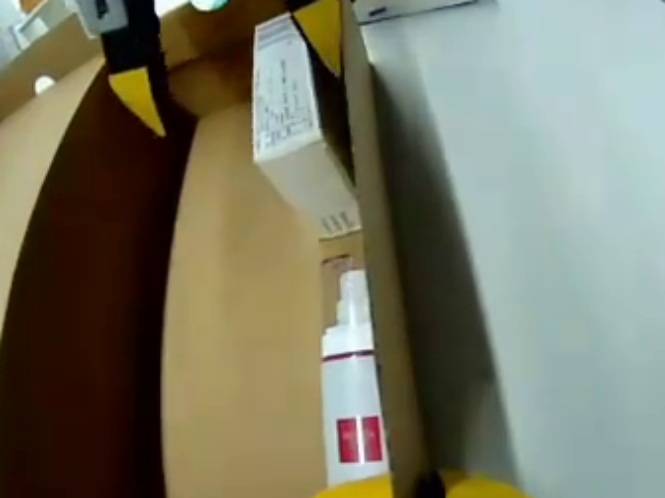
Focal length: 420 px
<question>distance from camera to the surface at 99,364, in centimetres? Round it. Spell it out.</question>
<answer>eighteen centimetres</answer>
<question>Looking at this photo, what's the depth of the surface at 622,83, in centimetres? Round it. Spell it out.</question>
<answer>twenty centimetres</answer>
<question>In the actual world, the surface at 622,83 is how far from the surface at 99,364, in centimetres? Round it. Spell it out.</question>
<answer>thirty-four centimetres</answer>
